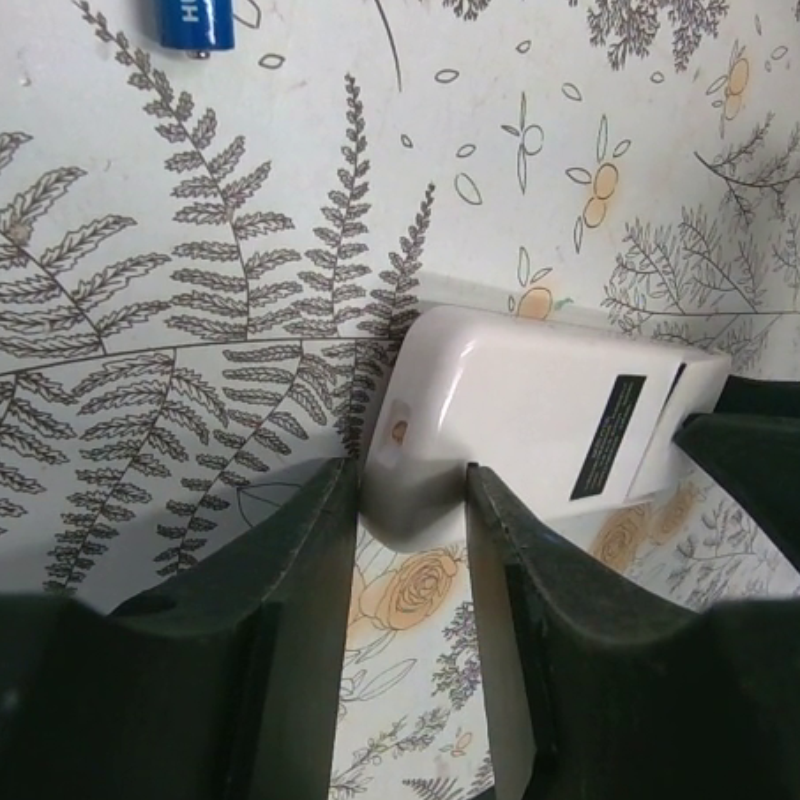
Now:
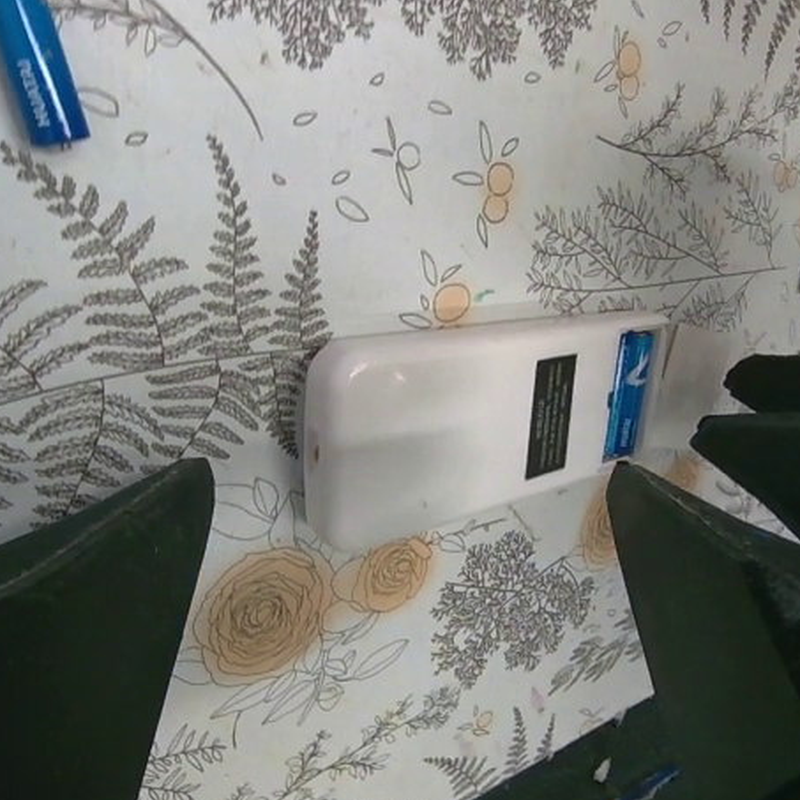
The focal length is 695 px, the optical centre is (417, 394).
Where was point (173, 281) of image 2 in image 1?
[275, 242]
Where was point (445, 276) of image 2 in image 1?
[535, 277]
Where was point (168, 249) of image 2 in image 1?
[277, 203]
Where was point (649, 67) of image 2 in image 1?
[752, 89]
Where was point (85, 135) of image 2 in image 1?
[229, 46]
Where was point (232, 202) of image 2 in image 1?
[355, 158]
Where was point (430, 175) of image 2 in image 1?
[546, 165]
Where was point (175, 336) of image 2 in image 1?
[264, 307]
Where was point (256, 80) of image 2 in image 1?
[409, 18]
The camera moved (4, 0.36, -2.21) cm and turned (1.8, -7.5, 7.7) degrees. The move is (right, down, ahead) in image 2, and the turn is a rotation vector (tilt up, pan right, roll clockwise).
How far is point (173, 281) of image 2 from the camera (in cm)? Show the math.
Same point in image 1: (275, 242)
Lens distortion: small
Without the rotation = (275, 242) rotated by (-1.8, 7.5, -7.7) degrees = (351, 281)
Disparity in x = 351 - 173 = 178 px
Pixels from centre = 351 - 417 = -66 px
Depth = (focal length * move right - pixels from centre * move ahead) / disparity = (695 * 4 - (-66) * (-2.21)) / 178 = (2780 - 145.86) / 178 = 2634.14 / 178 = 14.8 cm
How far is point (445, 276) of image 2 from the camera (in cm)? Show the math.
Same point in image 1: (535, 277)
Lens distortion: small
Without the rotation = (535, 277) rotated by (-1.8, 7.5, -7.7) degrees = (614, 275)
Disparity in x = 614 - 445 = 169 px
Pixels from centre = 614 - 417 = 197 px
Depth = (focal length * move right - pixels from centre * move ahead) / disparity = (695 * 4 - 197 * (-2.21)) / 169 = (2780 - (-435.37)) / 169 = 3215.37 / 169 = 19.0 cm
